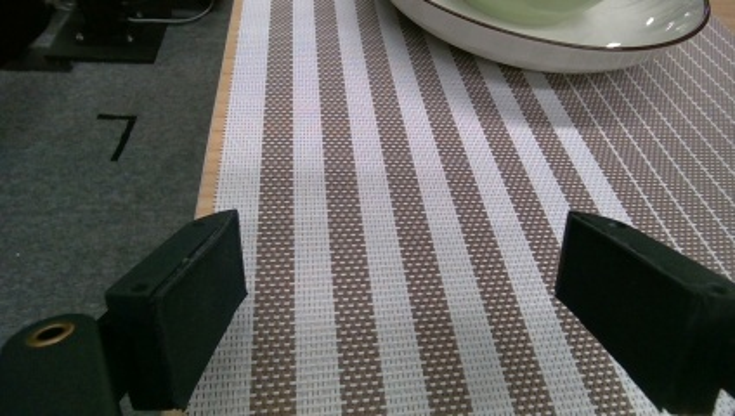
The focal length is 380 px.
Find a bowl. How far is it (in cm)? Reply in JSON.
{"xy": [529, 25], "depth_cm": 19.9}
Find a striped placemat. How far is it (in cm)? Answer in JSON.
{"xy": [415, 155], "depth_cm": 14.7}
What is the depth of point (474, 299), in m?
0.115
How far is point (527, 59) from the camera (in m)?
0.160
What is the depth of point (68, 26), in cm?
117.4
